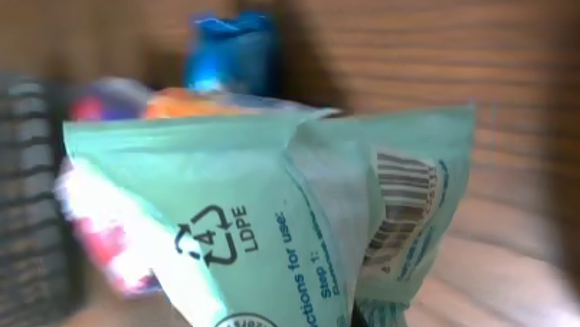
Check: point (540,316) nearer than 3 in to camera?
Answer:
no
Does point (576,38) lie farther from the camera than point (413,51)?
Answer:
no
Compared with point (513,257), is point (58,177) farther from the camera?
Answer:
yes
